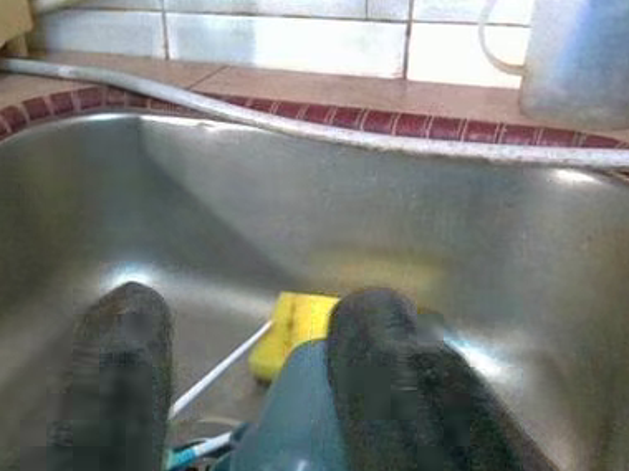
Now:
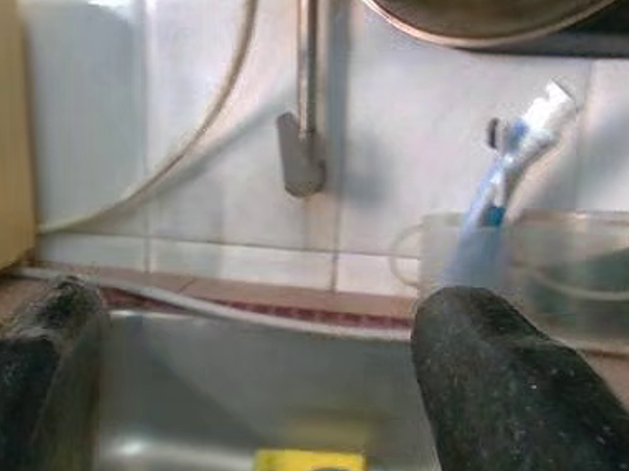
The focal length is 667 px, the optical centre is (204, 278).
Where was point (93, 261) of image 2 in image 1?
[103, 47]
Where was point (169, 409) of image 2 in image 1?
[180, 236]
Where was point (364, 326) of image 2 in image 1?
[426, 135]
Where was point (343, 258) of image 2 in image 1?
[418, 31]
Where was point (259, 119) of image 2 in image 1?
out of view
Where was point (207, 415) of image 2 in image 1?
[224, 246]
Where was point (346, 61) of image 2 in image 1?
out of view
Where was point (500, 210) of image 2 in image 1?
out of view
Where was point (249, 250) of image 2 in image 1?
[289, 23]
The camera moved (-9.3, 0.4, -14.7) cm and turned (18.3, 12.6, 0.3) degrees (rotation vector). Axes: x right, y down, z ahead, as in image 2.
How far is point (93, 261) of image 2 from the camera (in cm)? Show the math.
In image 1: (103, 47)
Lens distortion: small
Corrected for the turn = (103, 47) rotated by (-18.3, -12.6, -0.3) degrees = (-46, 264)
Disparity in x = -46 − 93 = -139 px
Pixels from centre = -46 − 204 = -250 px
Depth = (focal length × move right − pixels from centre × move ahead) / disparity = (667 × (-9.3) − (-250) × (-14.7)) / (-139) = (-6203.1 − 3675) / (-139) = -9878.1 / (-139) = 71.1 cm
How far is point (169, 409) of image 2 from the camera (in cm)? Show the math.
In image 1: (180, 236)
Lens distortion: small
Corrected for the turn = (180, 236) rotated by (-18.3, -12.6, -0.3) degrees = (25, 457)
Disparity in x = 25 − 169 = -144 px
Pixels from centre = 25 − 204 = -179 px
Depth = (focal length × move right − pixels from centre × move ahead) / disparity = (667 × (-9.3) − (-179) × (-14.7)) / (-144) = (-6203.1 − 2631.3) / (-144) = -8834.4 / (-144) = 61.3 cm
